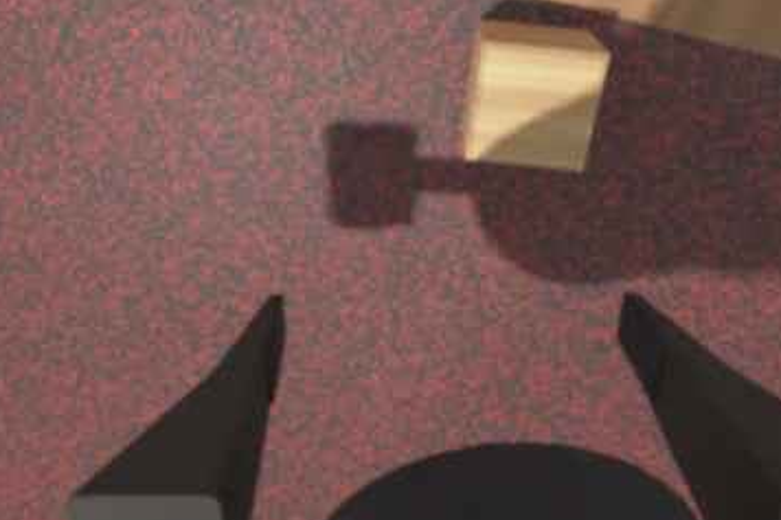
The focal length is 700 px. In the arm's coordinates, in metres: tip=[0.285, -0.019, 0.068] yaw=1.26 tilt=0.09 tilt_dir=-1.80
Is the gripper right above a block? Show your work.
Block: at (532, 95)
Spot straight below the gripper: (450, 230)
Offset right in the image ~ 0.017 m
Offset up in the image ~ 0.053 m
Image right, in the arm's axes = (cos(yaw), sin(yaw)) = (cos(1.26), sin(1.26)) = (0.306, 0.952)
Image up, in the arm's axes = (-sin(yaw), cos(yaw)) = (-0.952, 0.306)
Move = offset right * image right + offset up * image up = 0.017 * (0.306, 0.952) + 0.053 * (-0.952, 0.306) = (-0.045, 0.032) m
Goal = tip + move = (0.285, -0.019) + (-0.045, 0.032) = (0.240, 0.013) m
Distance to move = sqrt((-0.045)**2 + 0.032**2) = 0.055 m
Lined up (within 0.02 m)? 0.055 >= 0.02, so no
